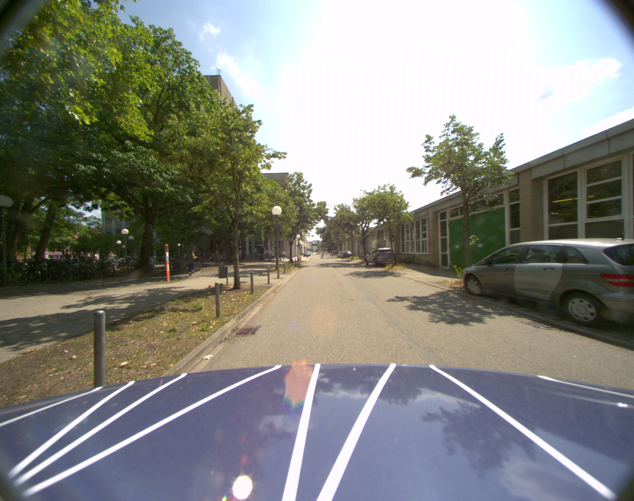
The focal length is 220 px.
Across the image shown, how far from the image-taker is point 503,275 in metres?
5.67

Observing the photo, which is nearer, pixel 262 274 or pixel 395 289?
pixel 395 289

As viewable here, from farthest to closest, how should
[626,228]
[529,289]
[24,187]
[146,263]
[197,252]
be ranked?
[197,252]
[146,263]
[24,187]
[626,228]
[529,289]

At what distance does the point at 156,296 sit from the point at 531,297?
1081 cm

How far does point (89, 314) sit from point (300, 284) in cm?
733

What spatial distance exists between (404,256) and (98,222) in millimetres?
84358

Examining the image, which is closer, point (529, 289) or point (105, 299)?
point (529, 289)

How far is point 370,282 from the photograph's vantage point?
11171 mm

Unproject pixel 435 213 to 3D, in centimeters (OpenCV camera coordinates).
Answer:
(868, -288, 1644)

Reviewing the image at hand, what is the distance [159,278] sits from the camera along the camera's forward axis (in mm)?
13227

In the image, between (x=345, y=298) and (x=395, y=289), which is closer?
(x=345, y=298)

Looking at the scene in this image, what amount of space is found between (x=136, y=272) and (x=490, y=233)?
75.4 feet

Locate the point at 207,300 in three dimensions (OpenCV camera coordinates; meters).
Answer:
(-3.60, 1.55, 7.25)

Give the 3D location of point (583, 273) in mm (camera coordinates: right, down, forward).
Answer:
(4846, 366, 4067)

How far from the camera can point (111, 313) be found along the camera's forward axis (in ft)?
19.1

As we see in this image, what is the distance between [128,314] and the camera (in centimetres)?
561

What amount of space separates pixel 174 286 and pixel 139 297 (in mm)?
2578

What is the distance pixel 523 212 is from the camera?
9275 millimetres

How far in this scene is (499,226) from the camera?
1112cm

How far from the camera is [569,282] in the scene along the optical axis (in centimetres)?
422

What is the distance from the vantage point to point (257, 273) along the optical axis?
16.4 metres

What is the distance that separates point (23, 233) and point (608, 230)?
111 feet

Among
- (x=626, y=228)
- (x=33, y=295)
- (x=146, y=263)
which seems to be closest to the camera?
(x=626, y=228)
